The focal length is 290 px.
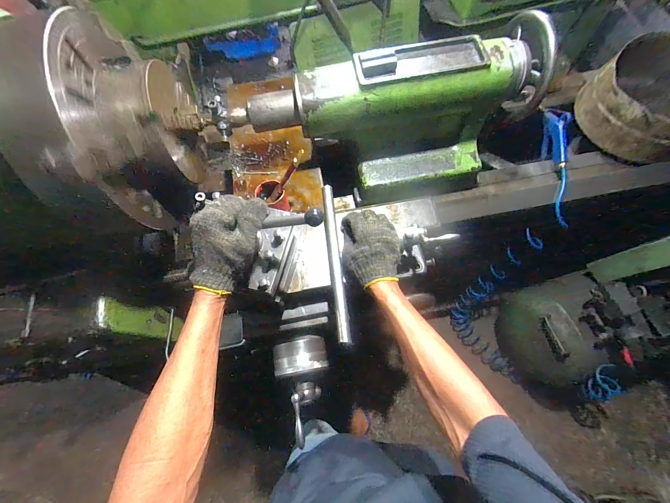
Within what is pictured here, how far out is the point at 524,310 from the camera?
1089mm

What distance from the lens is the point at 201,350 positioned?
346mm

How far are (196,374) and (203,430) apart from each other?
0.062 meters

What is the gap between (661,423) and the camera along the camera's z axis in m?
1.038

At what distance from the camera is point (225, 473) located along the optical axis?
3.898ft

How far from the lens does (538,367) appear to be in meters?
1.194

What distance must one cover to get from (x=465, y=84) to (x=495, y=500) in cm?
63.5

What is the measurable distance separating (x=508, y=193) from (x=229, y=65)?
1638 mm

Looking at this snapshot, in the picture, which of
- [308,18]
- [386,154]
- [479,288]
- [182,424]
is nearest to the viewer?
[182,424]

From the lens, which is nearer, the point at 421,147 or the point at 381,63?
the point at 381,63

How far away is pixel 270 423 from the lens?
4.051ft

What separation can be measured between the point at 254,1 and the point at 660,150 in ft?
5.834

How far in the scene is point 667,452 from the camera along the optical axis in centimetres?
109.4

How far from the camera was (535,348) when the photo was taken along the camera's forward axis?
112.2 cm

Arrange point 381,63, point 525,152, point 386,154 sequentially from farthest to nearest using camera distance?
point 525,152 → point 386,154 → point 381,63

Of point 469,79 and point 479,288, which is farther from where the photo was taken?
point 479,288

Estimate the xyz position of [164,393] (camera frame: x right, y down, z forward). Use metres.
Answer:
(-0.184, 0.153, 0.313)

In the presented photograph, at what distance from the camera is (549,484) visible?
24.4cm

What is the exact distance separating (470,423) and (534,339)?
986mm

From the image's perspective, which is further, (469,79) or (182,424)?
(469,79)

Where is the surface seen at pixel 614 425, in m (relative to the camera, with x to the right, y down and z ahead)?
(1.136, 0.707, 1.181)

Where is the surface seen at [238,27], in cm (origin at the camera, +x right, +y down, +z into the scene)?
(-51.9, -120.1, 155.9)

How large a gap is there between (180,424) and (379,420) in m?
1.151
